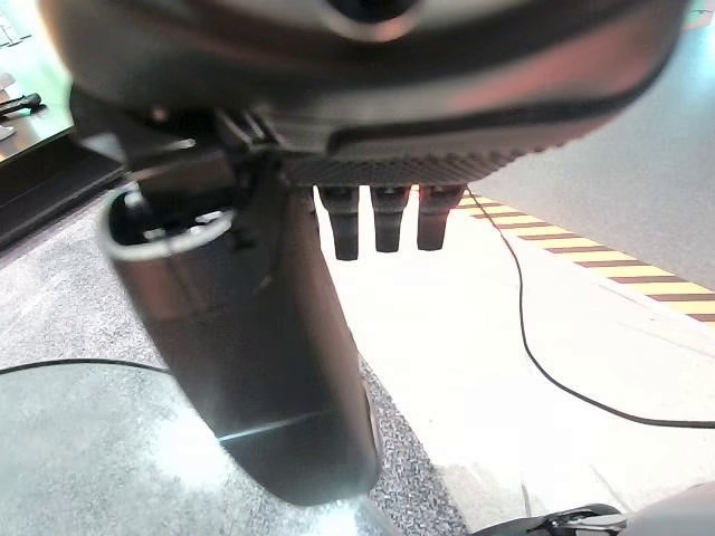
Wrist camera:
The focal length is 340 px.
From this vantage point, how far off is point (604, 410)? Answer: 0.428 metres
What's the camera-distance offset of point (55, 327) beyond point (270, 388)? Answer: 0.684 metres
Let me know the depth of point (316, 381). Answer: 0.065 metres
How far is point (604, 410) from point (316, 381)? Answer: 0.508 metres
